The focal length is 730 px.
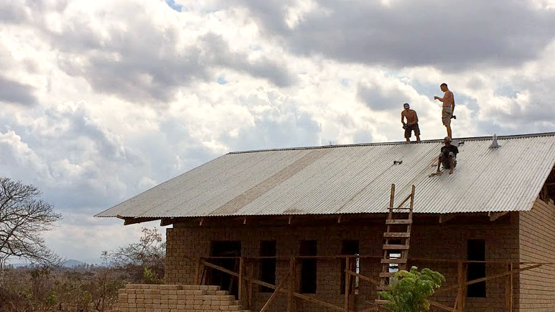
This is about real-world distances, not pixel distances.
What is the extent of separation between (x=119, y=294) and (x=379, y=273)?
6.42m

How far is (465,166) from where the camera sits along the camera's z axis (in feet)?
58.8

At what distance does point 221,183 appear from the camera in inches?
835

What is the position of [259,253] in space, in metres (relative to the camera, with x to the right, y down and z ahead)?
(-0.46, 2.48, 18.45)

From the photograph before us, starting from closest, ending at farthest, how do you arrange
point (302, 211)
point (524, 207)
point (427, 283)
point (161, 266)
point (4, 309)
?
1. point (427, 283)
2. point (524, 207)
3. point (302, 211)
4. point (4, 309)
5. point (161, 266)

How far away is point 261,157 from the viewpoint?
24.1 m

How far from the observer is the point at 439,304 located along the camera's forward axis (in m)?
15.4

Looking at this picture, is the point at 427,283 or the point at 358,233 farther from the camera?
the point at 358,233

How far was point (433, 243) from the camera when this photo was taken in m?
16.2

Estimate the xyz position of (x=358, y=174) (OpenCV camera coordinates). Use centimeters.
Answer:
(214, 49, 1908)

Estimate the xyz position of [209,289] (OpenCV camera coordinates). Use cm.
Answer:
(-157, 313, 1709)

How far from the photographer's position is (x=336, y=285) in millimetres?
17211

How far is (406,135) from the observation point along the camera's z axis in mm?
21657

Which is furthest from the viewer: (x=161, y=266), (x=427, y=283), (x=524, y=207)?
(x=161, y=266)

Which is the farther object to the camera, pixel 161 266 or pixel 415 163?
pixel 161 266

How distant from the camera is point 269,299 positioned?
16.0 metres

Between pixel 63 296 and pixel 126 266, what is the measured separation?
8.63 meters

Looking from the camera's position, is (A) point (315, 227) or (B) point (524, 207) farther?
(A) point (315, 227)

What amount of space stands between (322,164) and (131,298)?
22.2ft

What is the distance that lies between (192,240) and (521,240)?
842 centimetres

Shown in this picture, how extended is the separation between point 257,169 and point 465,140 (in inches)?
247

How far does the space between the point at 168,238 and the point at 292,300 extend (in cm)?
436

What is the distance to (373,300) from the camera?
16.5 metres
